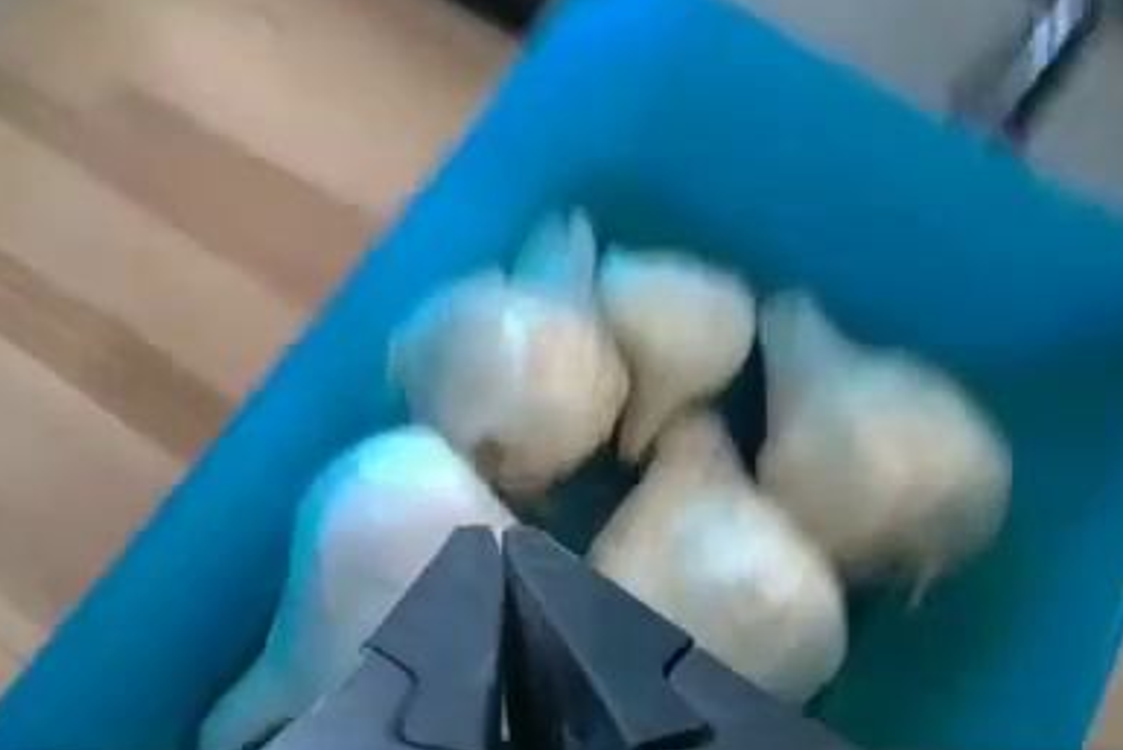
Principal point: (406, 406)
Along the camera axes (x right, y down, z forward), how far is the off-white garlic bulb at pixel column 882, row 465 from the camera in each direction? Give signed values in inches. Answer: 3.2, 0.4, 6.6
